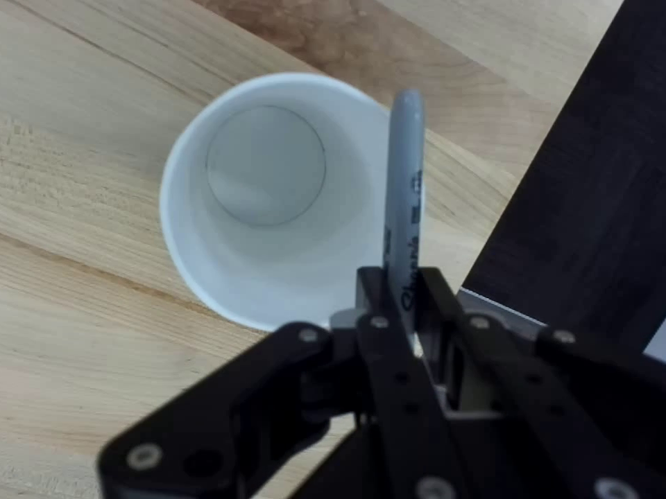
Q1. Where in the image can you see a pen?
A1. x=404, y=184

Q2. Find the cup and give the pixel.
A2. x=278, y=263

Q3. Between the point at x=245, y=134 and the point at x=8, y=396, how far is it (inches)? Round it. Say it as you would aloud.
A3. Eight inches

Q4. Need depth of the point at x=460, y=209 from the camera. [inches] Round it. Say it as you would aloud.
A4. Twelve inches

